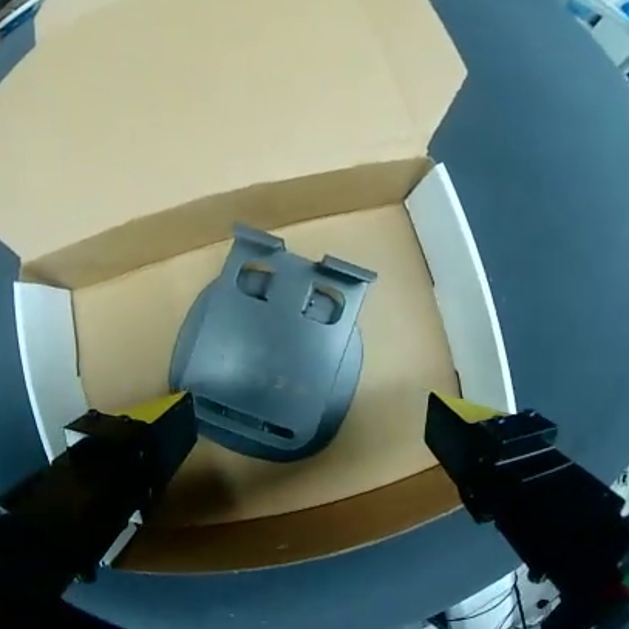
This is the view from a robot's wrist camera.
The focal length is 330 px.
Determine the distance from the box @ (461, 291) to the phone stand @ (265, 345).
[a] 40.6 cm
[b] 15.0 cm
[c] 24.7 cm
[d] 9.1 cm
d
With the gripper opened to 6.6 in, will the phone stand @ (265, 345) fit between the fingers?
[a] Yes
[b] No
a
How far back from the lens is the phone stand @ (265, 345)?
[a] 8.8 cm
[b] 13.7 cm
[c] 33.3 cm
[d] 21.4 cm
b
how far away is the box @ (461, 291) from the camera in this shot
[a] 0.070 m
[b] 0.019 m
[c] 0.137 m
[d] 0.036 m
c
